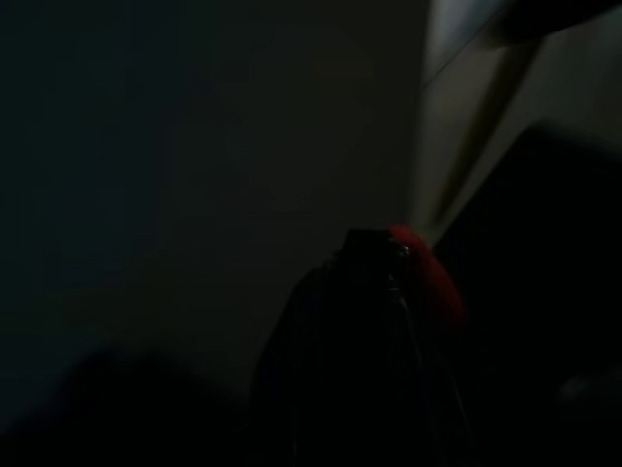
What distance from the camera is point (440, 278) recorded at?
10.6 cm

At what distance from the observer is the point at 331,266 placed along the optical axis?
0.095 meters

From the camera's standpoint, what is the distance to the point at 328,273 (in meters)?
0.090

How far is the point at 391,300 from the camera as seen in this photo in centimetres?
8.4
